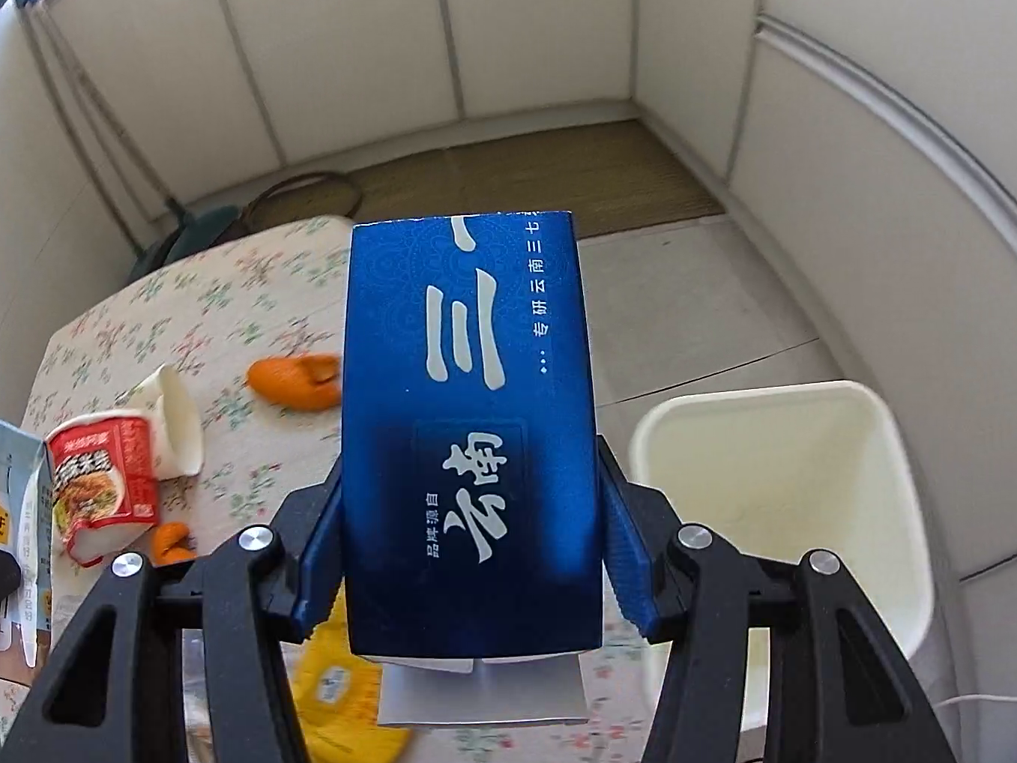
Seen from the camera, does reaching the noodle cup seen at <103, 480> from its left put the hand between the yellow snack packet seen at <336, 686> and the noodle cup seen at <103, 480>? -> no
If the image were flipped so that left becomes right, which side of the noodle cup seen at <103, 480> would the yellow snack packet seen at <336, 686> be on, left or right? -> left
Which of the yellow snack packet seen at <336, 686> or the white paper cup seen at <162, 395> could the wrist camera touch with a longer straight move? -> the white paper cup
Where would you grab the white bin seen at <786, 469>, its left or right side, to pull it out toward the nearest side edge of the image? -> right
